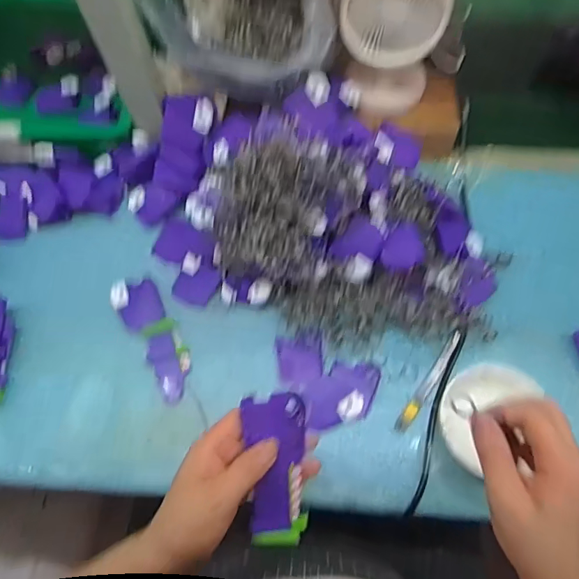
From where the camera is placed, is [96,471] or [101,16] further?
[96,471]

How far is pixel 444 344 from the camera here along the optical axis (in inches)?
20.48

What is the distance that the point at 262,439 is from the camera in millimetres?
380

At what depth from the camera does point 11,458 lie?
0.510 m

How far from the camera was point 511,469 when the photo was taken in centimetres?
32.0

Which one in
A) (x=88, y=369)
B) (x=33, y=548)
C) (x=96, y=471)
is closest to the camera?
(x=96, y=471)

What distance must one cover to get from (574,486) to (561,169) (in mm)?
462

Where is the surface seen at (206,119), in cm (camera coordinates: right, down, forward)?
(-9.7, -19.8, 56.2)

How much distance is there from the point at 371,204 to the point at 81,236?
36.5 cm

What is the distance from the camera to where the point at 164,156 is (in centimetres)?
59.2

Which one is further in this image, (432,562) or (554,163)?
(554,163)

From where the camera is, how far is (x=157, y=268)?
58.1 centimetres

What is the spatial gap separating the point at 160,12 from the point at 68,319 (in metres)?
0.348

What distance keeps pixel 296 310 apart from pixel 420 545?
0.314m

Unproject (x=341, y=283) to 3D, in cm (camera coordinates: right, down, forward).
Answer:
(5.6, -0.6, 52.0)

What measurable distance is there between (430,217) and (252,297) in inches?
8.50

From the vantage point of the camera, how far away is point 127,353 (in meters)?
0.545

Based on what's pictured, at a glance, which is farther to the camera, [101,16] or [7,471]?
[7,471]

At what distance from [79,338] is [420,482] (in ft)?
1.321

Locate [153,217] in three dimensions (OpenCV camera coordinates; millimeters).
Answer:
(-170, -91, 605)

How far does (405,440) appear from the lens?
0.486m

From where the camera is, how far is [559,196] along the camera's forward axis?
596mm

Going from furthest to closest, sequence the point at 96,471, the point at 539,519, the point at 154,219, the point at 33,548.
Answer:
the point at 33,548
the point at 154,219
the point at 96,471
the point at 539,519
